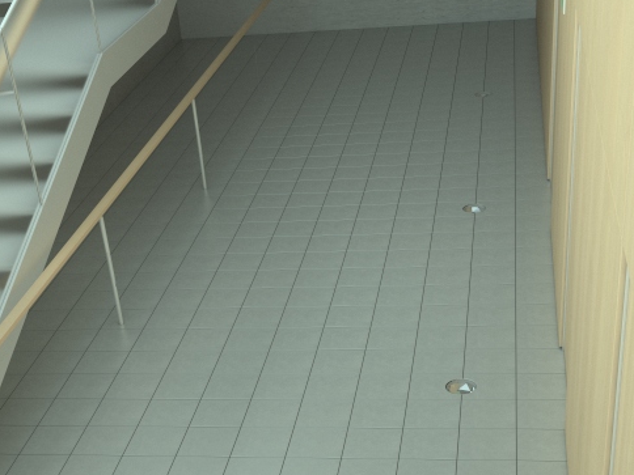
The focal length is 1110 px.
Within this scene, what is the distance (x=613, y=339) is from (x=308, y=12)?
12.5m

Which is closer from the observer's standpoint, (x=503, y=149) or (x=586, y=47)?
(x=586, y=47)

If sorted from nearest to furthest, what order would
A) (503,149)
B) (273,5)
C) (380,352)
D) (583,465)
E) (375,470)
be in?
1. (583,465)
2. (375,470)
3. (380,352)
4. (503,149)
5. (273,5)

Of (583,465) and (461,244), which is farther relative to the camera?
(461,244)

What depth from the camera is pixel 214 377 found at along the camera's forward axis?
7.15 metres

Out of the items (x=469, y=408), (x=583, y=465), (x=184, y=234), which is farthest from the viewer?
(x=184, y=234)

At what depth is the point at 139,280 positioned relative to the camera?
8.68m

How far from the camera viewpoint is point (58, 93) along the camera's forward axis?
741 cm

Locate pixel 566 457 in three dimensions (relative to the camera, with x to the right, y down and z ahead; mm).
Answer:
(1364, 1190, 5995)

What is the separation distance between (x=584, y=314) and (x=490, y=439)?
1.48 metres

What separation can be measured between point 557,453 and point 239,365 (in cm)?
224

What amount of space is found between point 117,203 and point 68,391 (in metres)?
3.43

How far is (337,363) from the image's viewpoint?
23.6 ft

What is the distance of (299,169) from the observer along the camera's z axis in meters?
10.7

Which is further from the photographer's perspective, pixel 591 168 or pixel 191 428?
pixel 191 428

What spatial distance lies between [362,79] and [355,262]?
5.10 m

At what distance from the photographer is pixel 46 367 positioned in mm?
7477

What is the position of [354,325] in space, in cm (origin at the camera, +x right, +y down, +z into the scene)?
(26, 60, 768)

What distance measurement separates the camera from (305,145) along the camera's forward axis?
11343 millimetres

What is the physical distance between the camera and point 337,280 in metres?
8.38

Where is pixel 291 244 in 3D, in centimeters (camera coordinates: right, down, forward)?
(-21, 7, 909)

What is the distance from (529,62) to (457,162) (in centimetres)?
334

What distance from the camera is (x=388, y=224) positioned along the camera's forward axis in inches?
366
